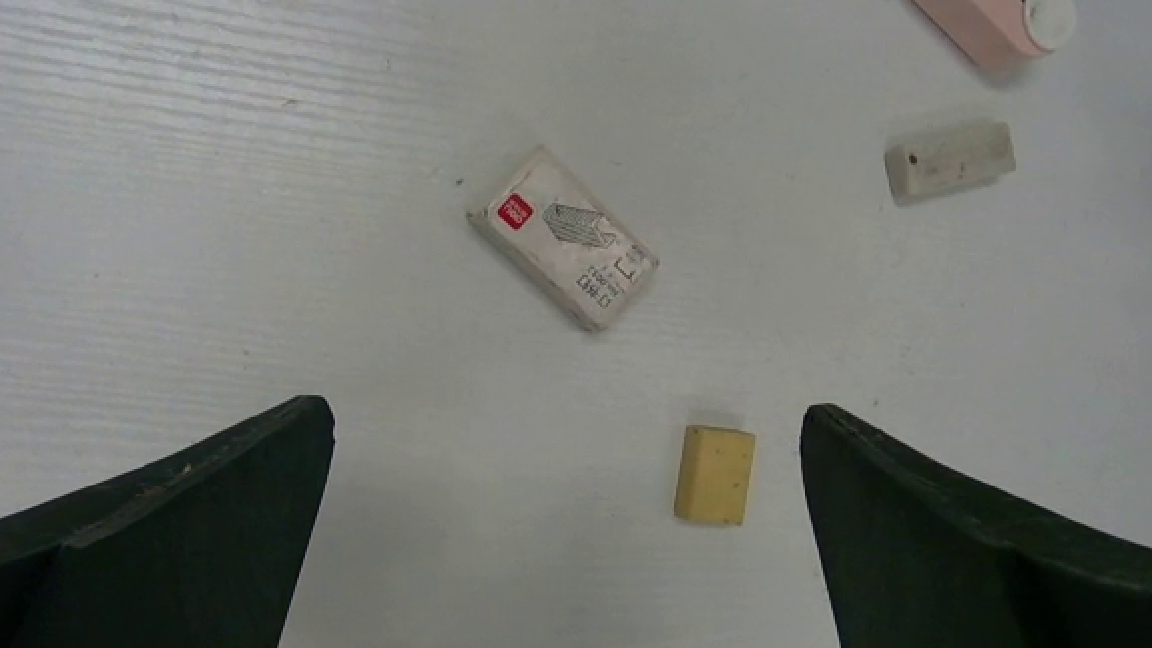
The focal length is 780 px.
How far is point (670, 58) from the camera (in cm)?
26.6
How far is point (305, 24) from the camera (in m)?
0.23
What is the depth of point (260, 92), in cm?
22.2
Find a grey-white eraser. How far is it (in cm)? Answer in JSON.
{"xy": [949, 160], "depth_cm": 29.5}
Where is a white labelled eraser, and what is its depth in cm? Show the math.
Location: (563, 236)
Endpoints: (507, 184), (624, 301)
Apparent size = sqrt((624 - 507)^2 + (301 - 184)^2) = 165 px
Real size ≈ 5.1 cm
Distance from the camera = focal length * real size / apparent size = 780 * 5.1 / 165 = 24.1 cm
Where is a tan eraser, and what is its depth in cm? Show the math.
Location: (714, 475)
Endpoints: (706, 524), (722, 428)
Apparent size = sqrt((722 - 706)^2 + (524 - 428)^2) = 97 px
Real size ≈ 3.3 cm
Distance from the camera = focal length * real size / apparent size = 780 * 3.3 / 97 = 26.5 cm
